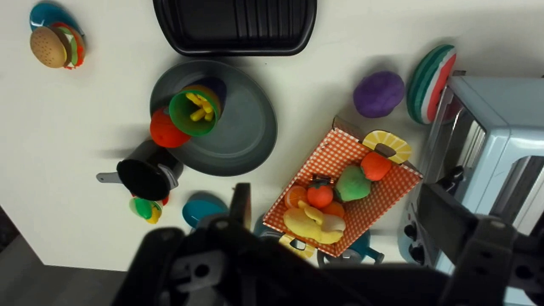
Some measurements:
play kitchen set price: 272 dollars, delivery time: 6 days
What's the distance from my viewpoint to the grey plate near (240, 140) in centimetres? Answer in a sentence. The distance between the lens and the grey plate near (240, 140) is 64.0 cm.
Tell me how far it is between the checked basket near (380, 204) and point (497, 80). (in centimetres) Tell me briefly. Straight-line distance, the checked basket near (380, 204) to point (497, 80): 26.9 cm.
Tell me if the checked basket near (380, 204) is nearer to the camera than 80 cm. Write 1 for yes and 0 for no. 1
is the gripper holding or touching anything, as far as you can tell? it doesn't clearly seem to be holding anything, though its dark fingers are close to the toy items.
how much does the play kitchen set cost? 272 dollars
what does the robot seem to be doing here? sorting toy food
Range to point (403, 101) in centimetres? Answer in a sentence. The distance between the camera and point (403, 101) comes out to 55.0 cm.
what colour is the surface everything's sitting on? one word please white
